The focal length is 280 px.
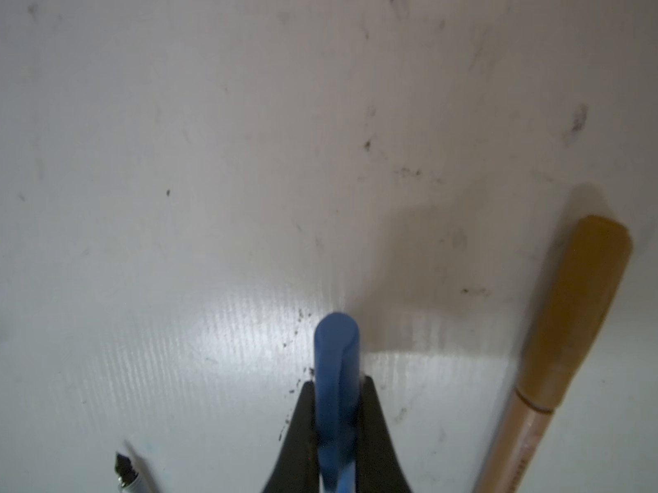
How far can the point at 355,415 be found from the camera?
7.7 centimetres

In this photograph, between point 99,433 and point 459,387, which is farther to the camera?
point 99,433

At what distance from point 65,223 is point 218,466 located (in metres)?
0.126

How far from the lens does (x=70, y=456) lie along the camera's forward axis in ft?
0.515

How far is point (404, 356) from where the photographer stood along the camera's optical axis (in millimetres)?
107

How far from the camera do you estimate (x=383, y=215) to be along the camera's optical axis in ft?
0.306

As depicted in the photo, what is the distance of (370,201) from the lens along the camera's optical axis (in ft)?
0.305

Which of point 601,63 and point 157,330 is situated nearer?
point 601,63

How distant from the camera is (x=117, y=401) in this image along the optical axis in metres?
0.139

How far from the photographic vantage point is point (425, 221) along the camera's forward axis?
9.2 cm

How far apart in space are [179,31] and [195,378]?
0.127 metres

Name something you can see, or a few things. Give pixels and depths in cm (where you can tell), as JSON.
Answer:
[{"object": "orange-brown pen", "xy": [569, 307], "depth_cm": 8.2}, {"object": "blue pen", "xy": [337, 341]}]

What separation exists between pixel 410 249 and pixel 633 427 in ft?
0.332

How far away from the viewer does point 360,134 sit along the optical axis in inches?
3.45

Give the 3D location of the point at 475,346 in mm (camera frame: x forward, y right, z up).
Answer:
(101, 54, -34)

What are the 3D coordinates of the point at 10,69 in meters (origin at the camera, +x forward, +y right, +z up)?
(0.101, -0.116, 0.060)

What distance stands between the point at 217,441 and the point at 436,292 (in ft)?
0.403

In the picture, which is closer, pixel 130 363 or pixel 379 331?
pixel 379 331
